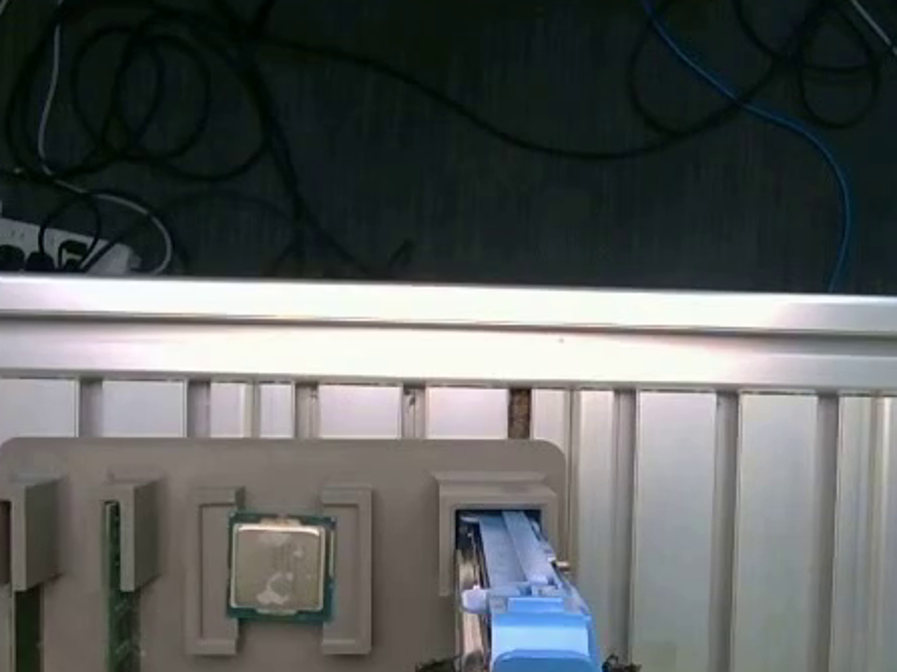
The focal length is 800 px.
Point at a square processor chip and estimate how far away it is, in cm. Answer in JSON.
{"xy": [279, 554], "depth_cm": 27.6}
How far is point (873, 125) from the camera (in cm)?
115.0
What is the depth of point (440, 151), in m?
1.12
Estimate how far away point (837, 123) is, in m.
1.15
